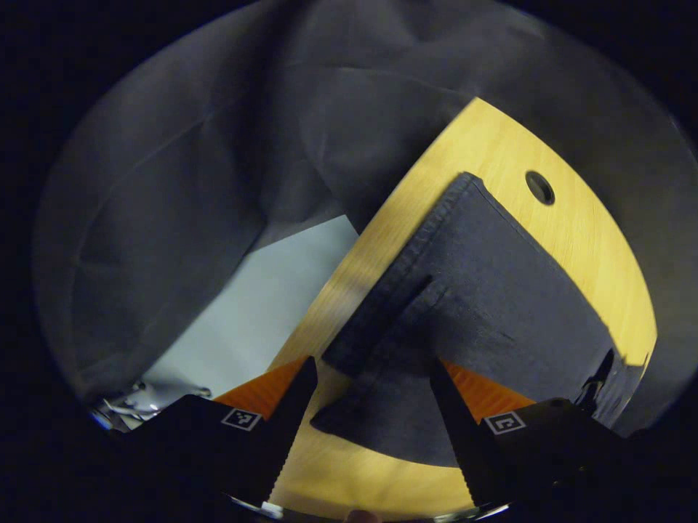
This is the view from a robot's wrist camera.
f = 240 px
<question>Would you say the spot at pixel column 508, row 190 lies more than 50 centimeters from where the camera is?</question>
<answer>nope</answer>
<question>Compare the depth of the spot at pixel column 329, row 337 and the spot at pixel column 255, row 165. Which is farther?</question>
<answer>the spot at pixel column 255, row 165</answer>
<question>Which is further off, the spot at pixel column 574, row 243 or the spot at pixel column 375, row 272?</question>
<answer>the spot at pixel column 574, row 243</answer>
<question>Work out which of the spot at pixel column 261, row 336 and the spot at pixel column 340, row 341 is closer to the camera.</question>
<answer>the spot at pixel column 340, row 341</answer>
<question>I want to know how far the spot at pixel column 340, row 341 is from the spot at pixel column 261, row 336. In cm, please.</question>
<answer>76.4 centimeters</answer>
